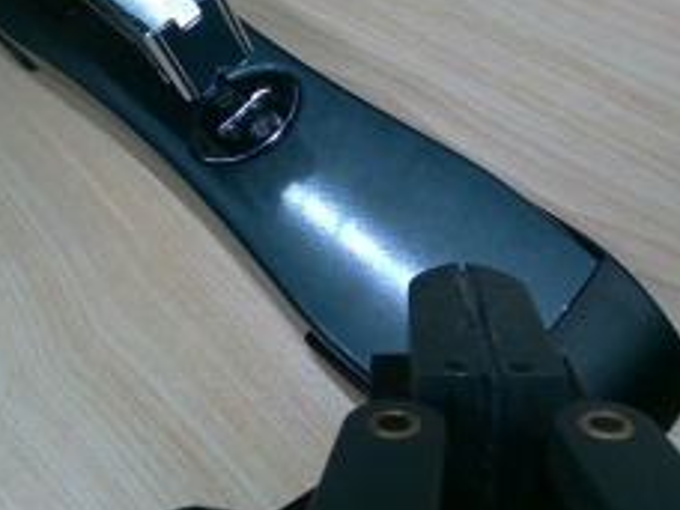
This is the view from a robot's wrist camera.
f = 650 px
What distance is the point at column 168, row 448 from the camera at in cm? 13.6cm
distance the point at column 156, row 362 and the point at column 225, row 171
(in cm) 4.4cm
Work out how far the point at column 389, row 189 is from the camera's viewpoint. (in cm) 13.3cm
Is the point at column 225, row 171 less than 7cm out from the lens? No
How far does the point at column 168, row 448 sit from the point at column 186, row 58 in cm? 7.9cm
